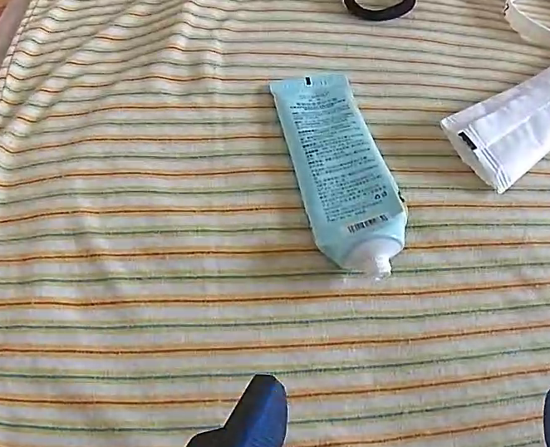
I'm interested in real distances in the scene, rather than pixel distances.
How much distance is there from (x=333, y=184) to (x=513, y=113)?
9.5 cm

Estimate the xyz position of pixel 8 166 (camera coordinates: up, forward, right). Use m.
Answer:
(0.027, 0.215, -0.126)

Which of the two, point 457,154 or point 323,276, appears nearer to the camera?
point 323,276

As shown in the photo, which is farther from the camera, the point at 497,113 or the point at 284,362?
the point at 497,113

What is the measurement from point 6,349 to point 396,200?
0.160 m

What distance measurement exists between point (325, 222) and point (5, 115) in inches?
6.79

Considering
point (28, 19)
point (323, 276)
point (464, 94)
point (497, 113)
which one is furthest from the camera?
point (28, 19)

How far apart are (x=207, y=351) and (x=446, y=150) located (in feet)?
0.439

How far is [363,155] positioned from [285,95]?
51 mm

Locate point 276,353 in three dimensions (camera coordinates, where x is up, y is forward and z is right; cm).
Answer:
(-4.5, 17.5, -0.1)

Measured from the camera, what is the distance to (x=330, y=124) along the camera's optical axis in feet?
0.708

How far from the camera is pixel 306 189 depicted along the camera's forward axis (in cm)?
20.0

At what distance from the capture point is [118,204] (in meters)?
0.202

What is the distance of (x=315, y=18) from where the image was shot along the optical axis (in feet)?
0.864

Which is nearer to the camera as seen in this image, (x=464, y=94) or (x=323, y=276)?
(x=323, y=276)

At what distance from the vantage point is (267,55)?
0.813 feet

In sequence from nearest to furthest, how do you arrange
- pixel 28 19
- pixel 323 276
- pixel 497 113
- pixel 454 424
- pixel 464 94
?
pixel 454 424 → pixel 323 276 → pixel 497 113 → pixel 464 94 → pixel 28 19

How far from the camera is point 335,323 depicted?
0.180 m

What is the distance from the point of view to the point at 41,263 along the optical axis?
0.188m

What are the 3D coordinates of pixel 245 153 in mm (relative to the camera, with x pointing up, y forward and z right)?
(29, 216, -13)

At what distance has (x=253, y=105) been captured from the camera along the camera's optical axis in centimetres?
23.1

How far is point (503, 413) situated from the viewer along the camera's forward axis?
16.2cm

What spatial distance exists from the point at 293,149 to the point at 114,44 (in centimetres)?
12.5
